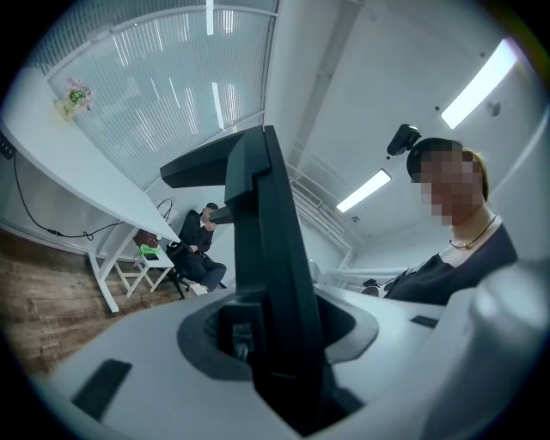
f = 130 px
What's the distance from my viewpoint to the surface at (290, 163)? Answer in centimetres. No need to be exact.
about 311 cm
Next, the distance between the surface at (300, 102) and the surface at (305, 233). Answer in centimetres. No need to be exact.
about 280 cm
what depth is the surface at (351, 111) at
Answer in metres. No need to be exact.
about 1.39 m
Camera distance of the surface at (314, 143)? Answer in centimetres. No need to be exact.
about 224 cm
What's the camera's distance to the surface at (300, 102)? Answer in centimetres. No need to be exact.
about 163 cm
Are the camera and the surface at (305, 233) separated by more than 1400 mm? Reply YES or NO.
YES
